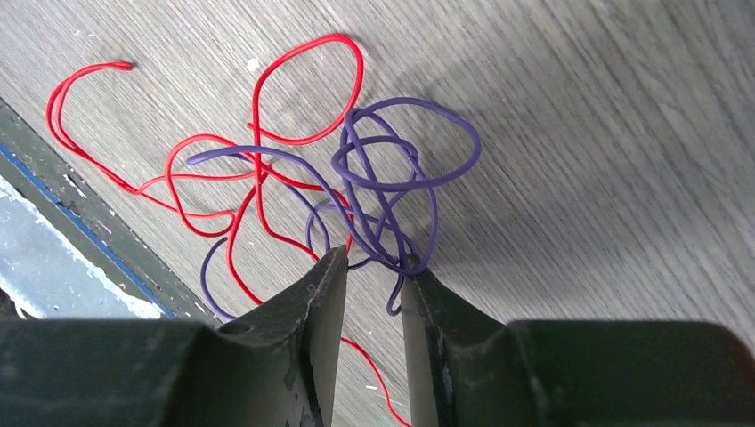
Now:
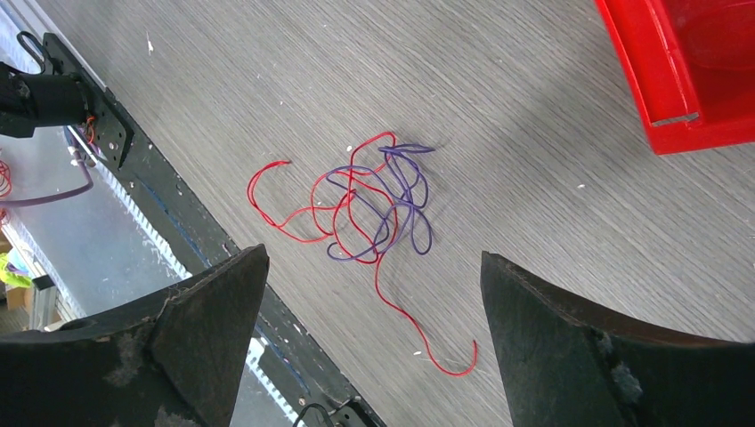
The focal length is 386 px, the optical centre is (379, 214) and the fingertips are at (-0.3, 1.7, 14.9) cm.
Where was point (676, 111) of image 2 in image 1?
out of view
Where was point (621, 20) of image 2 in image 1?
out of view
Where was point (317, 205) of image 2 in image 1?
[198, 174]
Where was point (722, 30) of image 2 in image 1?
out of view
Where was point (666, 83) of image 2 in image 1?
out of view
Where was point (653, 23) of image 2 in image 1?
out of view
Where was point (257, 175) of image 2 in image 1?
[69, 83]
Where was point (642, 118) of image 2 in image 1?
out of view
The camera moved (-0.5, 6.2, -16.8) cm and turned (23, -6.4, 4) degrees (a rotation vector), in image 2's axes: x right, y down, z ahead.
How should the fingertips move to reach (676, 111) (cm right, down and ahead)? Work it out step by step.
Match in image 1: out of view, so can't triangulate
Estimated depth ≈ 17.4 cm
Right of the camera = (x − centre x) × depth / focal length = (676 − 379) × 17.4 / 386 = 13.4 cm
Down from the camera = (y − centre y) × depth / focal length = (111 − 214) × 17.4 / 386 = -4.6 cm
From the fingertips = (right, down, depth) − fingertips = (13.4, -4.6, 17.4) − (-0.3, 1.7, 14.9) = (13.7, -6.3, 2.5) cm
If I closed now, would that point be between the fingertips? no
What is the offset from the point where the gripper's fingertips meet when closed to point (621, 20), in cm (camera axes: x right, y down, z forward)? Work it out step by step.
Match in image 1: out of view, so can't triangulate
Estimated depth ≈ 17.8 cm
Right of the camera ≈ 11.3 cm
Down from the camera ≈ -9.1 cm
From the fingertips = (right, down, depth) − fingertips = (11.3, -9.1, 17.8) − (-0.3, 1.7, 14.9) = (11.6, -10.8, 2.9) cm
If I closed now, would that point be between the fingertips? no
